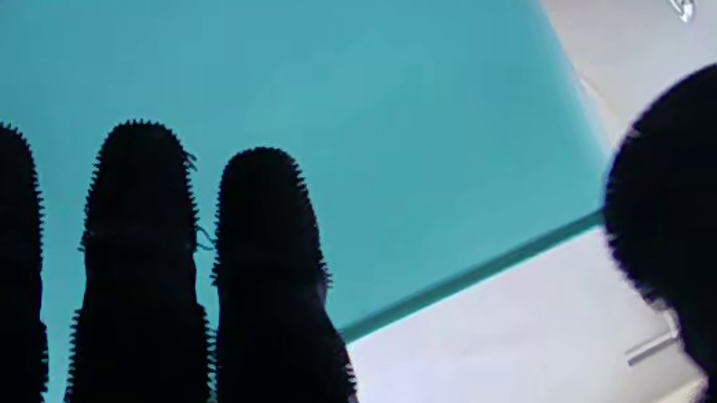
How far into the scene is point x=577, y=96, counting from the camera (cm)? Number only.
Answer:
29.0
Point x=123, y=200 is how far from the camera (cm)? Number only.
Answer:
10.5
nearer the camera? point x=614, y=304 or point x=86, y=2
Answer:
point x=86, y=2
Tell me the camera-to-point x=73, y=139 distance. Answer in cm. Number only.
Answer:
20.5
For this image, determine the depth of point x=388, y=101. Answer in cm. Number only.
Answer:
24.9
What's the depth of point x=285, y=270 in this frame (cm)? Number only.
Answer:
10.7
